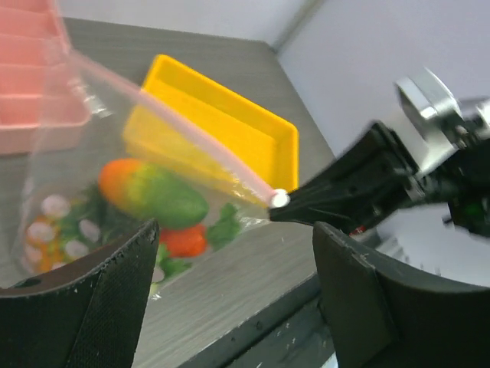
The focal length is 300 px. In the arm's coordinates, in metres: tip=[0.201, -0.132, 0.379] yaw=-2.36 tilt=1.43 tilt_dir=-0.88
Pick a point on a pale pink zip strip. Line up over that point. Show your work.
Pale pink zip strip: at (239, 170)
Spot straight below the gripper: (105, 312)
Offset right in the image ≈ 0.046 m
Offset up in the image ≈ 0.089 m
Image right, in the arm's axes = (cos(yaw), sin(yaw)) = (cos(-2.36), sin(-2.36)) = (-0.710, -0.704)
Image up, in the arm's axes = (-sin(yaw), cos(yaw)) = (0.704, -0.710)
Move = offset right · image right + offset up · image up = 0.046 · (-0.710, -0.704) + 0.089 · (0.704, -0.710) = (0.030, -0.096) m
New position = tip + move = (0.201, -0.132) + (0.030, -0.096) = (0.231, -0.228) m
Length of the move = √(0.030² + (-0.096)²) = 0.101 m
Lined up before moving (within 0.02 m)? 0.101 ≥ 0.02, so no
